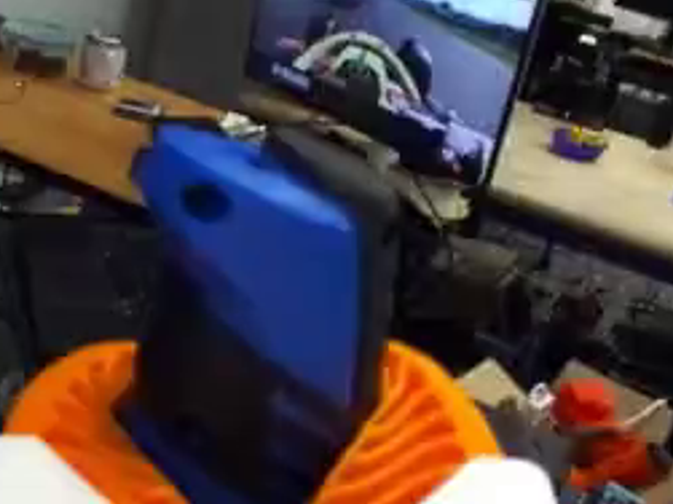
what's the real distance the surface at (28,183) to the surface at (556,306)
In cm, please. Number only.
162
what is distance of the surface at (585,186) to the camera
In cm, please. Number only.
234
Is the distance from the camera to the surface at (111,119) smaller than the distance from the camera to the surface at (556,306)? True or false?
true
Need depth of the surface at (631,363) from the camera. In cm, please. Number only.
284
Could you estimate how far the surface at (44,95) is from the camera, in cm? Number only.
185
The surface at (454,9) and the surface at (28,183): which one is nearer to the camera?
surface at (454,9)
What's the length of the vector from the surface at (454,9) to the surface at (44,95), in cm? Number only.
84
